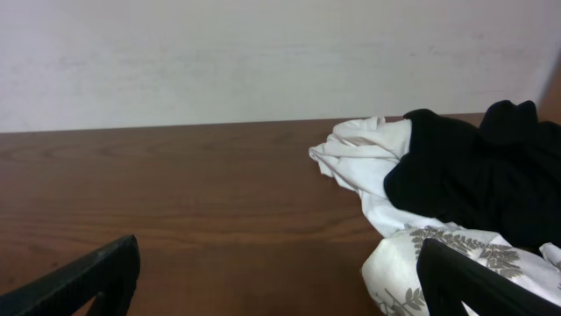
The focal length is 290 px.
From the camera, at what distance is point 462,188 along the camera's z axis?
0.317 meters

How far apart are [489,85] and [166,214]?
0.665m

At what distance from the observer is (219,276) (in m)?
0.287

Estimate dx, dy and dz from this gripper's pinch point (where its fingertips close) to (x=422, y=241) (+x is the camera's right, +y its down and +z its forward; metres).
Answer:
(0.129, 0.041, 0.158)

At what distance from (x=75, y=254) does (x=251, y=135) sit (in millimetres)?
339

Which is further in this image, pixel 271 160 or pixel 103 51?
pixel 103 51

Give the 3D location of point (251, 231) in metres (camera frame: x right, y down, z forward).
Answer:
(-0.032, 0.089, 0.340)

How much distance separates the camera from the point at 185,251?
0.316m

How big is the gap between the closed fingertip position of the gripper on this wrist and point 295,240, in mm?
239

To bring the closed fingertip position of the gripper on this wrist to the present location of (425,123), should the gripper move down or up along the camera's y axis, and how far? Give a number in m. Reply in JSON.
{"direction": "up", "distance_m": 0.080}

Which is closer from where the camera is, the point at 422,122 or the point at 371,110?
the point at 422,122

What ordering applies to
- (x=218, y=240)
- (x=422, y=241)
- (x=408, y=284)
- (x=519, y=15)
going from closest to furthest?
(x=408, y=284)
(x=422, y=241)
(x=218, y=240)
(x=519, y=15)

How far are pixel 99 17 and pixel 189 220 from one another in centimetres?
43.5

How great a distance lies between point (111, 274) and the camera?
0.264 ft

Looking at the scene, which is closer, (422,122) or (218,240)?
(218,240)

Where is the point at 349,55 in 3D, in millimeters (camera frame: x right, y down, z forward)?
(140, -198, 557)

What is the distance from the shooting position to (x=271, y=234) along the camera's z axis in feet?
1.097

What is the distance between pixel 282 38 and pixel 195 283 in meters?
0.447

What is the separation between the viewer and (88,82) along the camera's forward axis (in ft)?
1.906

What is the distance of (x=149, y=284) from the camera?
0.923 ft

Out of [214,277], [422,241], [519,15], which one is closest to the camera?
[422,241]

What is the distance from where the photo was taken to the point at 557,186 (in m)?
0.300

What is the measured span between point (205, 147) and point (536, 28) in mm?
661

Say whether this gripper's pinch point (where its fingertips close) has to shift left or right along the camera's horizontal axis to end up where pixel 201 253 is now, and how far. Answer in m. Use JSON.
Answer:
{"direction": "left", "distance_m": 0.084}

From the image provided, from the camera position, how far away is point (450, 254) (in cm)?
8.0

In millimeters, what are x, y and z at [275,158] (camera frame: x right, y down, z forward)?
(-4, 3, 485)

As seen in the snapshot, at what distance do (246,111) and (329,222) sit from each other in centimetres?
34.4
